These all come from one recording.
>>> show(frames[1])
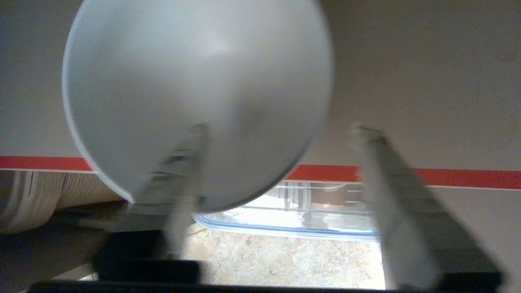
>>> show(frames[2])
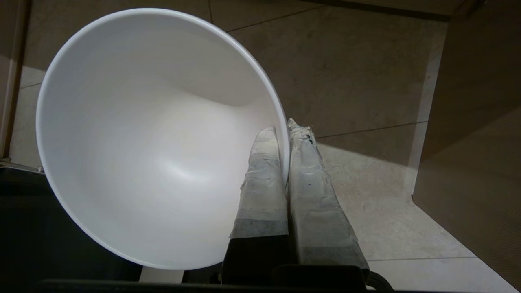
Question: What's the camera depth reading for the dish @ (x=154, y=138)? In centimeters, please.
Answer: 16.2 cm

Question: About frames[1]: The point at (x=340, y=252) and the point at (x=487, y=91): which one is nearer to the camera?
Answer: the point at (x=487, y=91)

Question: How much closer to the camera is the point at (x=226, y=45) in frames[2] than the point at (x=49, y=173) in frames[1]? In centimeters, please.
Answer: 18.9 cm

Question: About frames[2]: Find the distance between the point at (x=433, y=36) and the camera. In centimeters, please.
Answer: 62.6 cm

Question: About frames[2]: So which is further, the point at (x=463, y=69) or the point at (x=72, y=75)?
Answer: the point at (x=463, y=69)

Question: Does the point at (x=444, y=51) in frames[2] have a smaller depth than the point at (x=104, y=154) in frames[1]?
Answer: no

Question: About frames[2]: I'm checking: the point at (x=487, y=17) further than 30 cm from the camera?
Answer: yes

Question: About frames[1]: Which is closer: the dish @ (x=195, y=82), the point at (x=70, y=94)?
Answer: the point at (x=70, y=94)

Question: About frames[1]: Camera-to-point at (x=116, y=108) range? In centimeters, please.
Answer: 12.7 cm

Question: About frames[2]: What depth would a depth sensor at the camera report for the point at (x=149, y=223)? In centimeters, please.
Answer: 14.4 cm

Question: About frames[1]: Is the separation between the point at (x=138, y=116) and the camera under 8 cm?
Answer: no

